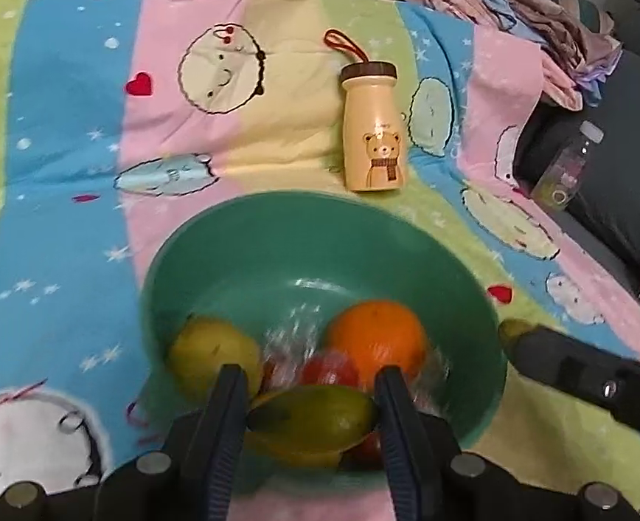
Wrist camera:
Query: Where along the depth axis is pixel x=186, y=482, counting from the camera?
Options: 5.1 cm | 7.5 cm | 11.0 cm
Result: 7.5 cm
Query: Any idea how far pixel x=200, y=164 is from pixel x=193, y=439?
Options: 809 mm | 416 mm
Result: 416 mm
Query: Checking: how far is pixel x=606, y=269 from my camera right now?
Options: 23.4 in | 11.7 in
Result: 23.4 in
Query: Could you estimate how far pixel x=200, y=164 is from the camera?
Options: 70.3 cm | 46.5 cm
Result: 46.5 cm
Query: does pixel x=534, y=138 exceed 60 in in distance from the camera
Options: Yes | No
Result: No
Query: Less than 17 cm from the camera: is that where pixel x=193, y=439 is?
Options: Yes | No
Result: Yes
